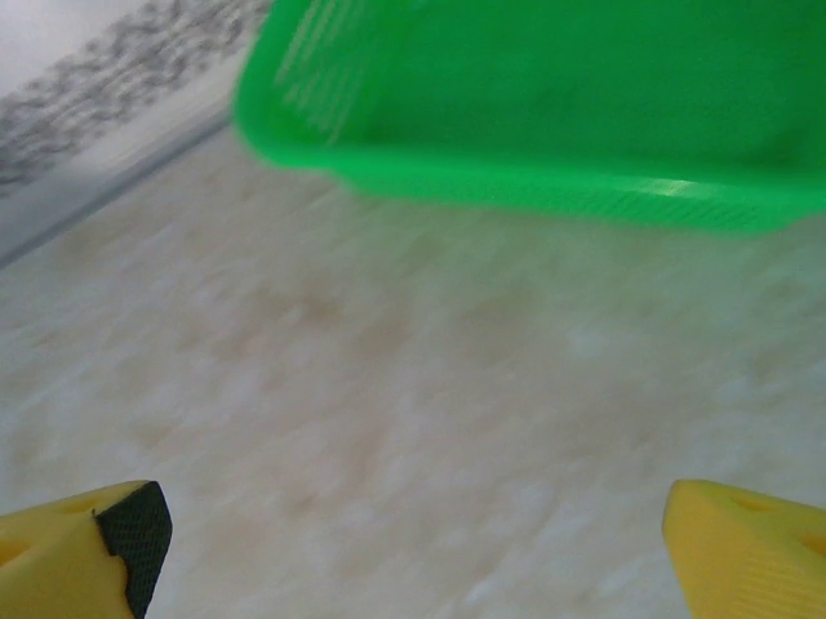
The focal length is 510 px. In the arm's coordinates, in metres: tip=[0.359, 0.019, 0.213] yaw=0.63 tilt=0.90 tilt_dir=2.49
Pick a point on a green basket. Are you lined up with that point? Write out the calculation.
Green basket: at (673, 112)
Where the gripper would land if lowered vertically: (542, 520)
Gap right in the image ≈ 0.109 m
Gap up in the image ≈ 0.243 m
Image right, in the arm's axes = (cos(yaw), sin(yaw)) = (cos(0.63), sin(0.63)) = (0.808, 0.589)
Image up, in the arm's axes = (-sin(yaw), cos(yaw)) = (-0.589, 0.808)
Move = gap right × image right + gap up × image up = 0.109 × (0.808, 0.589) + 0.243 × (-0.589, 0.808) = (-0.055, 0.261) m
Target = tip + move = (0.359, 0.019) + (-0.055, 0.261) = (0.304, 0.280) m
Length of the move = √((-0.055)² + 0.261²) = 0.267 m
Lined up (within 0.02 m)? 0.267 ≥ 0.02, so no
